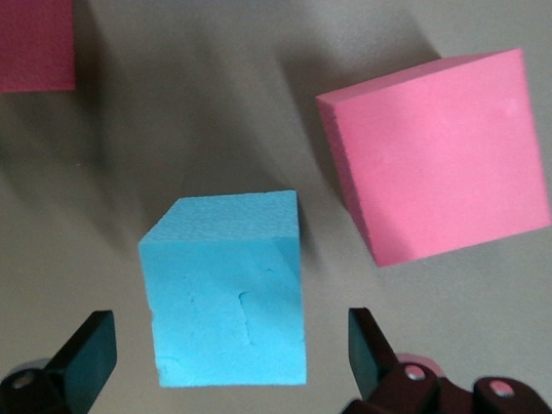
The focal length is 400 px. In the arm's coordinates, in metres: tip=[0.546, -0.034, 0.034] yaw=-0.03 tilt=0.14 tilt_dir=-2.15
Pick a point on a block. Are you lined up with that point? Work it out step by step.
Block: pixel (227, 285)
Where the gripper would land: (232, 314)
Offset right in the picture ≈ 0.001 m
Offset up in the picture ≈ 0.024 m
Picture right, in the arm's axes = (cos(yaw), sin(yaw)) = (cos(-0.03), sin(-0.03)) = (1.000, -0.030)
Picture up, in the arm's axes = (-sin(yaw), cos(yaw)) = (0.030, 1.000)
Move = offset right · picture right + offset up · picture up = 0.001 · (1.000, -0.030) + 0.024 · (0.030, 1.000) = (0.002, 0.024) m
Target = tip + move = (0.546, -0.034) + (0.002, 0.024) = (0.548, -0.010) m
Length of the move = √(0.002² + 0.024²) = 0.024 m
Lined up (within 0.02 m)? 0.024 ≥ 0.02, so no
